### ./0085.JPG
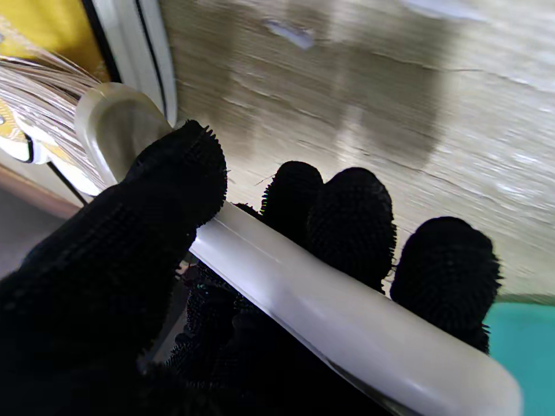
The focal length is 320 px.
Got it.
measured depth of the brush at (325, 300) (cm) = 8.5
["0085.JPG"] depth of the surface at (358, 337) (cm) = 8.1
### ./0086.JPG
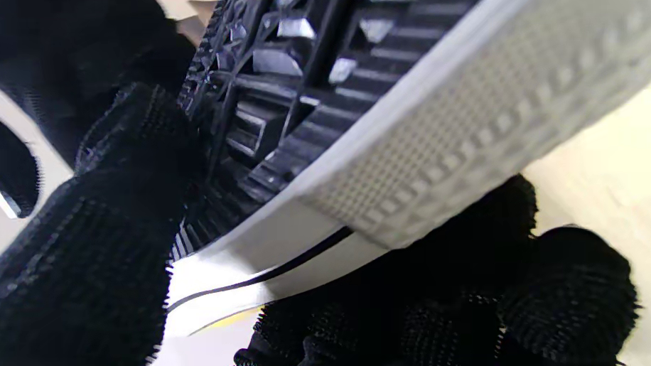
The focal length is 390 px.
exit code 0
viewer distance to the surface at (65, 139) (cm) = 18.9
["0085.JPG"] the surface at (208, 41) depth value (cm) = 12.3
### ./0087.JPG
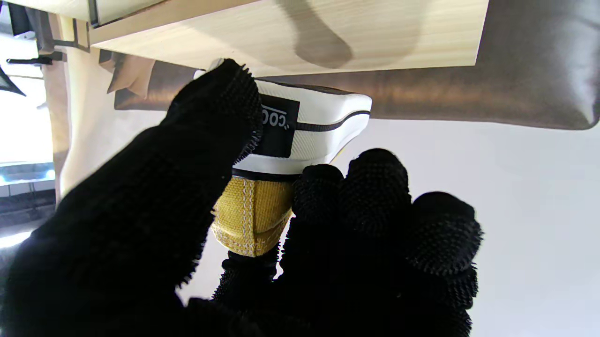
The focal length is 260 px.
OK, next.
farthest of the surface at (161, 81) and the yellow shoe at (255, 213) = surface at (161, 81)
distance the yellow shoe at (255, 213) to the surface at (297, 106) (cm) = 5.5
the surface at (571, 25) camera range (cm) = 21.7
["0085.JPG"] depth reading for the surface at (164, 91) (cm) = 14.0
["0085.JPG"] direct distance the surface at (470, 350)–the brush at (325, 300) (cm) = 3.6
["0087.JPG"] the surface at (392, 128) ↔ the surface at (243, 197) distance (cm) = 25.8
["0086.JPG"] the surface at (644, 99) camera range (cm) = 21.0
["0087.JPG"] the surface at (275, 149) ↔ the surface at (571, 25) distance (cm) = 29.5
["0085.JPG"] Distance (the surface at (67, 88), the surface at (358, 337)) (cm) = 12.6
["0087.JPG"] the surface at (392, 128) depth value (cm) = 31.9
